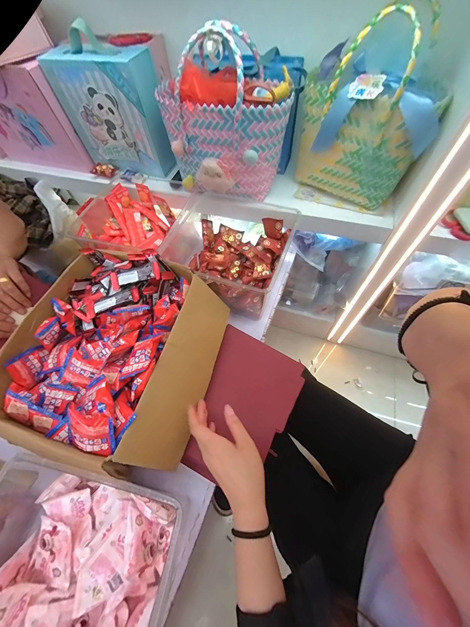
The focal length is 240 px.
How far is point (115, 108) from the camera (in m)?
0.57
